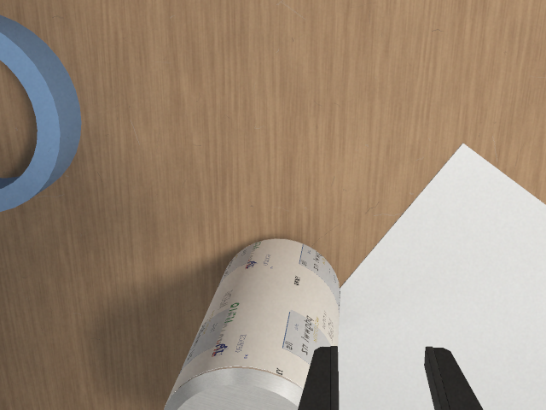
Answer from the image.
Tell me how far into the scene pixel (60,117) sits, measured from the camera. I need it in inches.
11.6 inches

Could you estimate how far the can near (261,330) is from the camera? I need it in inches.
9.3 inches

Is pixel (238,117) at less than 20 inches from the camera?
yes

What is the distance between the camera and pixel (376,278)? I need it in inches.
12.8 inches

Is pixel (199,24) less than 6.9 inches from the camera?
no

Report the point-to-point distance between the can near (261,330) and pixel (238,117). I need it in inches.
4.6 inches

